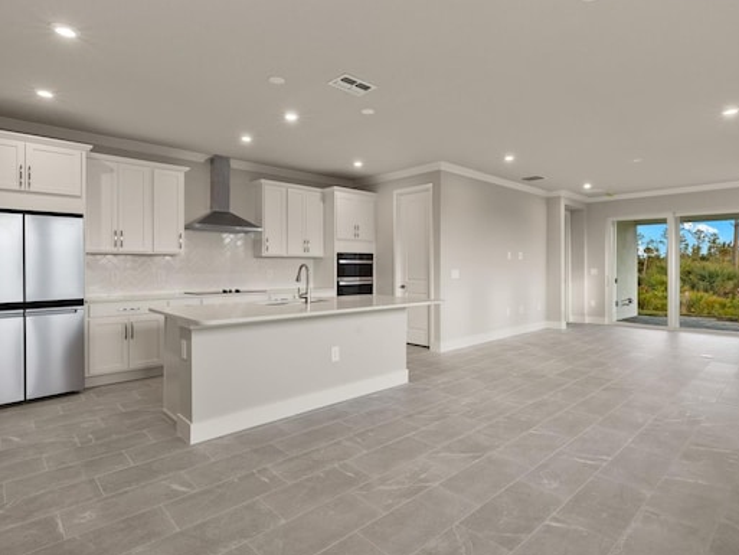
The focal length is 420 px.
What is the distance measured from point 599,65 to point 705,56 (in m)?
0.70

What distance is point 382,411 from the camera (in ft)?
11.9

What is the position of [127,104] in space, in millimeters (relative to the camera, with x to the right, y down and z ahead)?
(-2222, -1599, 4012)

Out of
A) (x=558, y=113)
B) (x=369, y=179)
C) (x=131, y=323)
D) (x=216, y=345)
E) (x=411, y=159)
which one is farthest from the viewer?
(x=369, y=179)

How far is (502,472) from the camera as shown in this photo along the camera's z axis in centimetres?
253

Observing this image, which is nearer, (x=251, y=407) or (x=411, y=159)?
(x=251, y=407)

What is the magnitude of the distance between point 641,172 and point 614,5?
200 inches

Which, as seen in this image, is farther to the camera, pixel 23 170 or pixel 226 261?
pixel 226 261

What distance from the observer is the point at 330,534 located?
1991 mm

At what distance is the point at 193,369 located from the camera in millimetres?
3095

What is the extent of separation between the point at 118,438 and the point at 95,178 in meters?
3.01

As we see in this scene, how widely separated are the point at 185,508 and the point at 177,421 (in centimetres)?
113

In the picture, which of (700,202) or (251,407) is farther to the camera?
(700,202)

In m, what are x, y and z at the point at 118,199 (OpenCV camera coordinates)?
(-2.80, -0.88, 4.90)

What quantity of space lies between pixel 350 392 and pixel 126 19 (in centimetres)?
326

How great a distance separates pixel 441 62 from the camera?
121 inches

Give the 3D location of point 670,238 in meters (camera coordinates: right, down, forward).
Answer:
(5.82, -0.75, 7.85)

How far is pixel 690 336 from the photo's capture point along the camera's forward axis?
7076mm

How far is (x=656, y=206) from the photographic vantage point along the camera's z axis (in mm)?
8024

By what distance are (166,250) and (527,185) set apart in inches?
238

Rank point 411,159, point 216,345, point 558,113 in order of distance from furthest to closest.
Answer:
point 411,159, point 558,113, point 216,345

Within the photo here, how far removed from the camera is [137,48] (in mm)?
2977

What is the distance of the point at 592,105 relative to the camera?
3821 millimetres
